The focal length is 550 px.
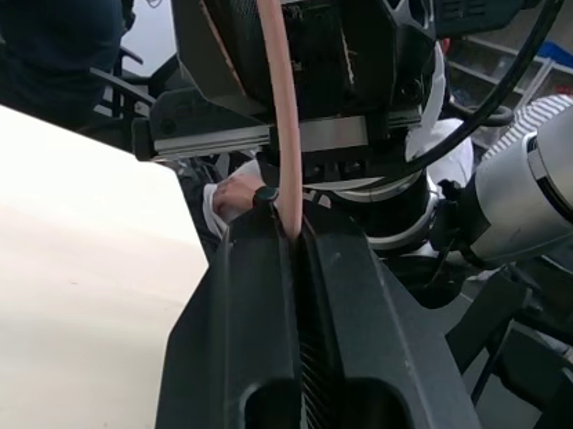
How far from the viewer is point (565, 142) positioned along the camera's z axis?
0.27 metres

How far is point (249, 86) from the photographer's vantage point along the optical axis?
0.308 feet

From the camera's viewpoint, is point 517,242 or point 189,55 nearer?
point 189,55

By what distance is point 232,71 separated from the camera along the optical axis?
0.296 feet

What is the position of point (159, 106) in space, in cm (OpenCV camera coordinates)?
(-3.6, -3.0, 15.1)

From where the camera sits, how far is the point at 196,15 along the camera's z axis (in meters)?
0.08

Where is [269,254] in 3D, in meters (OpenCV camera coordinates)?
(-0.002, 0.006, 0.076)

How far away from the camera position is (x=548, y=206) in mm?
278

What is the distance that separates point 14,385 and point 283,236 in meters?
0.24

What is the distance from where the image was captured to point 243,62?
0.297 ft

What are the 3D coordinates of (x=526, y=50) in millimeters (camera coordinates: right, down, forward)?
(78, -54, 179)

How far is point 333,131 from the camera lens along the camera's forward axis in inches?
5.50

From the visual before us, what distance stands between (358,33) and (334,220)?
0.04 meters

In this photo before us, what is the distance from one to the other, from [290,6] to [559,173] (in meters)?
0.20

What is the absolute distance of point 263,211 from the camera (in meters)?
0.08

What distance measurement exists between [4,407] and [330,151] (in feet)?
0.69

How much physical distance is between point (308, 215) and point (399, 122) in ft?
0.21

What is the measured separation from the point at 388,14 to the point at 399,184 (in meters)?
0.18

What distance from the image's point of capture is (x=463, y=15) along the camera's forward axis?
18.5 cm
